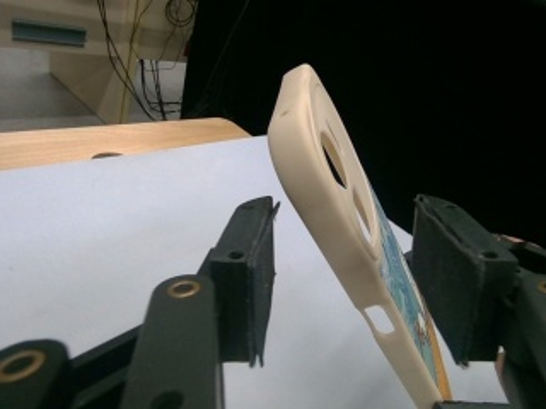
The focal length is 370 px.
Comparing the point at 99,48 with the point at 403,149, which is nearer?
the point at 403,149

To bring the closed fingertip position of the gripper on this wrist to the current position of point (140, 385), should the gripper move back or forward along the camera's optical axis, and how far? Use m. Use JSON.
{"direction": "back", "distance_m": 0.064}

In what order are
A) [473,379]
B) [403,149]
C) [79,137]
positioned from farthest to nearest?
[403,149], [79,137], [473,379]

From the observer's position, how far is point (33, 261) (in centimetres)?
28.1

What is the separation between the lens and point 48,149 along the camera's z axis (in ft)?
1.387

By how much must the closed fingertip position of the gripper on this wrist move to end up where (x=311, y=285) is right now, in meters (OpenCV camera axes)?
(0.017, 0.070, 0.241)

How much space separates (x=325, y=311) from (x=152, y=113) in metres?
1.619

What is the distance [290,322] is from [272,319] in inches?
0.65

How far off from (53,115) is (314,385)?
67.18 inches

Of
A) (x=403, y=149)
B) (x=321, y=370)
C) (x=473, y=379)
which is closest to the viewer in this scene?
(x=321, y=370)

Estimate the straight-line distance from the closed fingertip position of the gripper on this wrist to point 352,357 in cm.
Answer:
22.6

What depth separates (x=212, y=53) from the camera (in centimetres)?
139.0

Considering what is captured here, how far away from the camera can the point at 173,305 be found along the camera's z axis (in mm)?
65

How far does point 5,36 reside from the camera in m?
1.218

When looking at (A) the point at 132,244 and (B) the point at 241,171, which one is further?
(B) the point at 241,171

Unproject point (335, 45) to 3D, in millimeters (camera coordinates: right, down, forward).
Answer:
(224, -569, 1300)

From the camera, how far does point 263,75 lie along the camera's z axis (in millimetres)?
1498

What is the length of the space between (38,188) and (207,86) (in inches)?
47.20

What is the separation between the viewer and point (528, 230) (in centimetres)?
96.7

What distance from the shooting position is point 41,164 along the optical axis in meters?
0.400

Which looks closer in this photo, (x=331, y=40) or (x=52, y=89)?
(x=331, y=40)

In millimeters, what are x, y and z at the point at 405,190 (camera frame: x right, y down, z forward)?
(451, -50, 1224)

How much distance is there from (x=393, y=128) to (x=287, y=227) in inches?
36.19

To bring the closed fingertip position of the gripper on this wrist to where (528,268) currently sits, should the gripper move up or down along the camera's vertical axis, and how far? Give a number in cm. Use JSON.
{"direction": "down", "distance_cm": 3.0}

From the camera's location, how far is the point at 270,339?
0.951 ft

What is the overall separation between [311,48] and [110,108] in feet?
2.966

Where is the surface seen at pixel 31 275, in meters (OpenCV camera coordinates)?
(-0.167, 0.049, 0.272)
